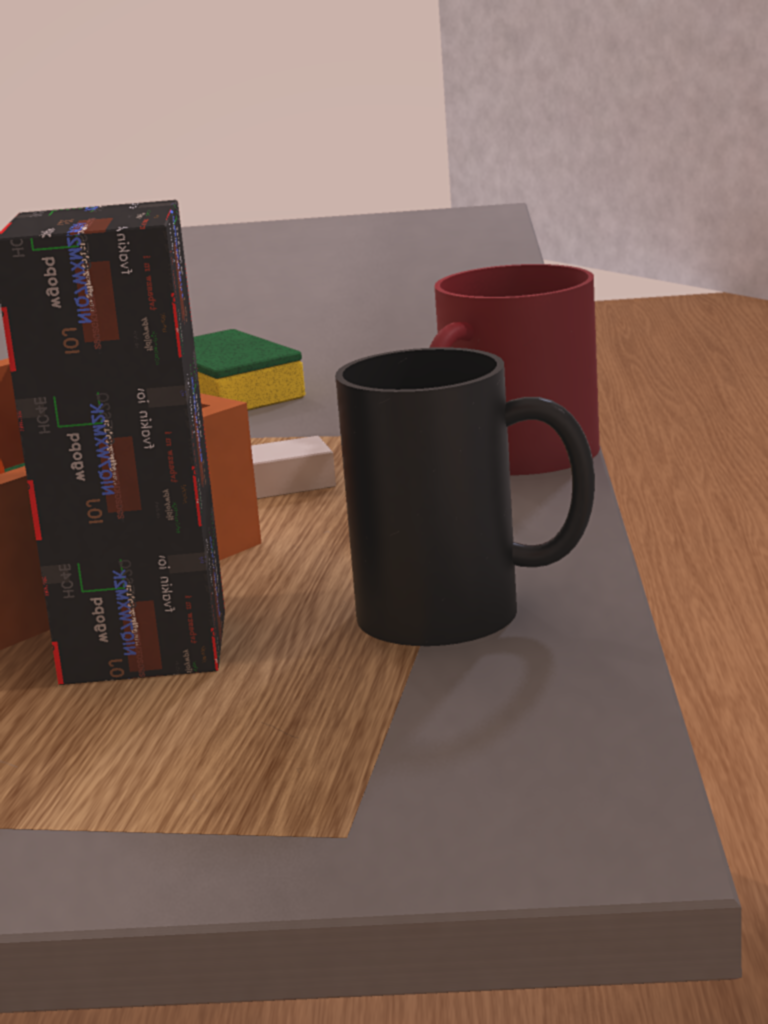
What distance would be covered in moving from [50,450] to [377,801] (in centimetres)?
20.1

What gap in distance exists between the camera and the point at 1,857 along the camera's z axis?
58.9 centimetres

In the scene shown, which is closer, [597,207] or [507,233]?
[507,233]

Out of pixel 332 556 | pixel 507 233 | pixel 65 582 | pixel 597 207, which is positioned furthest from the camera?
pixel 597 207

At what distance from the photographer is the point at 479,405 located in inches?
27.73

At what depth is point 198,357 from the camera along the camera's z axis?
1.126 metres

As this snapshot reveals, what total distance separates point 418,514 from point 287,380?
0.424 m

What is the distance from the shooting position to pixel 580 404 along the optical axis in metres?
0.941

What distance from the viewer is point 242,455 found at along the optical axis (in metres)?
0.848

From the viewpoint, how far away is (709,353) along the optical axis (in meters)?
4.636

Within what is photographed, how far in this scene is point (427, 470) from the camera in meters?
0.704

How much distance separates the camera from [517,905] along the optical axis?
1.760 ft

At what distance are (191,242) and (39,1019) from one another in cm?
93.3

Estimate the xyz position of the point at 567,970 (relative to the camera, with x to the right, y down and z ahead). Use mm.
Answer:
(58, 146, 539)

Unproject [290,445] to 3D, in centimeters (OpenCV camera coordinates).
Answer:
(-5.3, -3.7, 95.6)

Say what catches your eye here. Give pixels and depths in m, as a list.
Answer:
- sponge [248, 369]: 1.101 m

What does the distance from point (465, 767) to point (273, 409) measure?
0.520 meters

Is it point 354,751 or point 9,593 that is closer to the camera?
point 354,751
